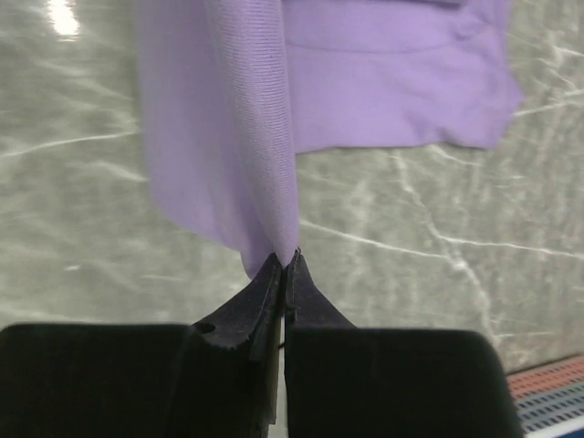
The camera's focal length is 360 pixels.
**is the camera less than 82 centimeters away from the spot at column 561, row 133
Write 1 for yes and 0 for no.**
1

**distance from camera to the spot at column 189, row 228?**
28.3 centimeters

**From this vantage point, how far off is the spot at column 207, row 276?**
30.2 centimeters

**The spot at column 527, row 189 closer than 90 centimeters to the lens? Write 1 for yes and 0 for no.**
1

